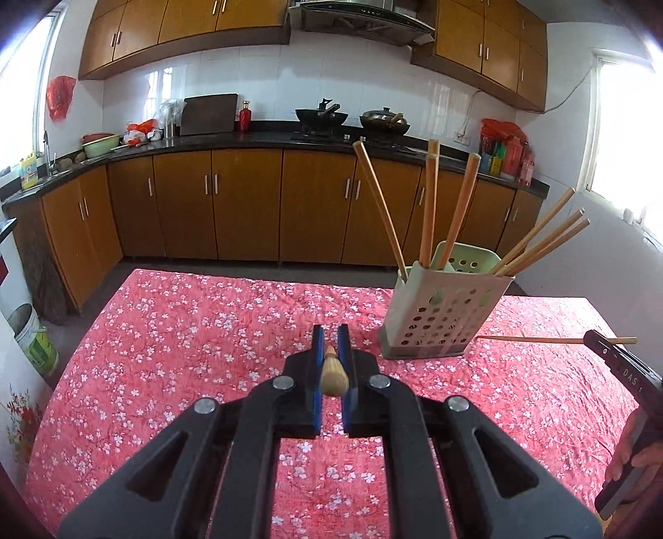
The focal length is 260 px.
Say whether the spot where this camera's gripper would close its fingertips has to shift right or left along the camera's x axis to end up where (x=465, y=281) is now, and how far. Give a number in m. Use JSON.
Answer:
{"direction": "right", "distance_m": 0.140}

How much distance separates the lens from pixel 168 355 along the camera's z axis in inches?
10.14

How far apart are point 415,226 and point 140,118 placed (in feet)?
7.301

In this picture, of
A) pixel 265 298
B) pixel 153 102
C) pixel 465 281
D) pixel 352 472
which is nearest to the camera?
pixel 352 472

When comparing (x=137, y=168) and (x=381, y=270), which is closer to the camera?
(x=137, y=168)

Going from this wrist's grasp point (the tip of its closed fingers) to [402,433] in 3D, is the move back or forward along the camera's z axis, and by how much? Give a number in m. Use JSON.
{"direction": "back", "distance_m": 0.079}

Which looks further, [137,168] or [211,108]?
[211,108]

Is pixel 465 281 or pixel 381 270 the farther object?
pixel 381 270

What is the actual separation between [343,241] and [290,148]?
621mm

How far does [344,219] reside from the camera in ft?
4.644

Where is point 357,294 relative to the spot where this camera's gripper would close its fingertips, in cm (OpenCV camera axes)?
(4.4, 0.4, 28.0)

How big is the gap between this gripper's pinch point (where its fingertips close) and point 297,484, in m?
0.164

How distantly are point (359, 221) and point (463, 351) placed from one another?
46.46 inches

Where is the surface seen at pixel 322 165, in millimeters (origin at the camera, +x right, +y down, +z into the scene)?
(-41, -539, 1230)

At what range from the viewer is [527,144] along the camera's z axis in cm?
140.8

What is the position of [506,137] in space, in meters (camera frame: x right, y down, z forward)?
(1.372, -1.042, 1.435)

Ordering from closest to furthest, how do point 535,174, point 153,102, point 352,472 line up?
point 352,472 → point 153,102 → point 535,174

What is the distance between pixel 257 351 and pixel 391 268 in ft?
4.878

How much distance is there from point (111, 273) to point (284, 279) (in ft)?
3.967

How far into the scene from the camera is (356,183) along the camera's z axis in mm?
1300

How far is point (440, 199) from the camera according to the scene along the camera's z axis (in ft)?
4.559

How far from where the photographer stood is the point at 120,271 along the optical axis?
4.134 feet

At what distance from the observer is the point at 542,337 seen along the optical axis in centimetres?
35.7

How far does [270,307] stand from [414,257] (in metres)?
1.421

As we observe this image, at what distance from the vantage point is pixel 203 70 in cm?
122.8

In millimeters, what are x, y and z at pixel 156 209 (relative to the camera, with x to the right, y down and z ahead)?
(-1026, -364, 1218)

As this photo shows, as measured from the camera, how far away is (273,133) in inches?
55.16
